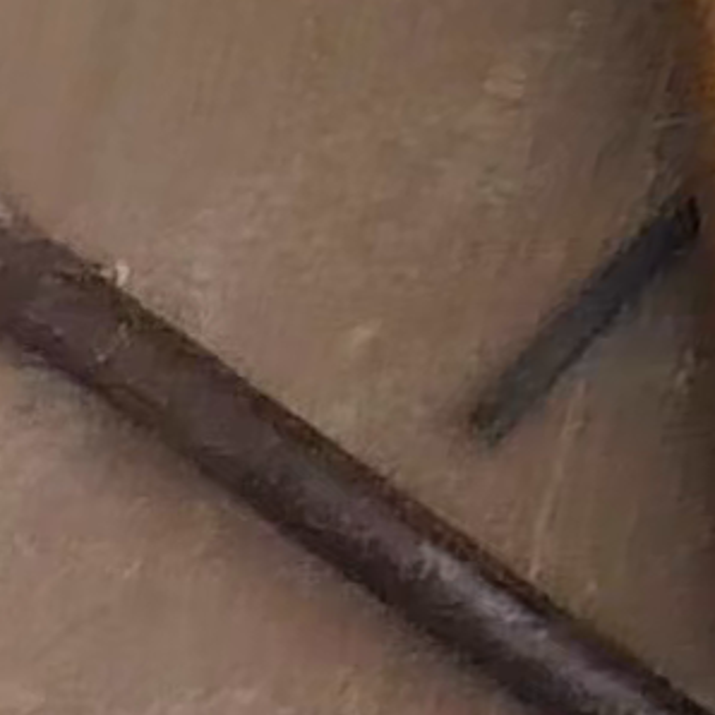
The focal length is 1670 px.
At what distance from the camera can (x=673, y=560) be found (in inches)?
13.65

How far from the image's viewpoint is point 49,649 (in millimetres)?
344

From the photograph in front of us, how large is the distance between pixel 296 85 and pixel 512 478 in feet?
0.304

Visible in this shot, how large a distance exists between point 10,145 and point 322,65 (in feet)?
0.211

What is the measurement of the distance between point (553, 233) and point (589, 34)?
39mm

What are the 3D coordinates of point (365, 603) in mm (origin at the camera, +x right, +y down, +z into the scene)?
(2, 51, 347)

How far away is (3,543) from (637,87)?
0.155m

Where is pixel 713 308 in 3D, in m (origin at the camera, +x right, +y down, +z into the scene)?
(0.068, -0.009, 0.331)

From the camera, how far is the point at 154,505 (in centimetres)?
33.7

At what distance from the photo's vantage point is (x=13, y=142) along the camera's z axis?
0.331 meters

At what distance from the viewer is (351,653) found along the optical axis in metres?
0.351

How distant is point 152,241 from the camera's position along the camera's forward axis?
13.32 inches

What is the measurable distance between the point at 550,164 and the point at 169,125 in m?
0.076

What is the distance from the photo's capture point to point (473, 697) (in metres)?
0.354

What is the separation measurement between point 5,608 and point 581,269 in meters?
0.136

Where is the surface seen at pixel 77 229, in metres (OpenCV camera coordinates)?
(-0.057, -0.026, 0.337)

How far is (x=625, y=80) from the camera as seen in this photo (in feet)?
1.071

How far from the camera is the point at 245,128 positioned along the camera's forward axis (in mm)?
333
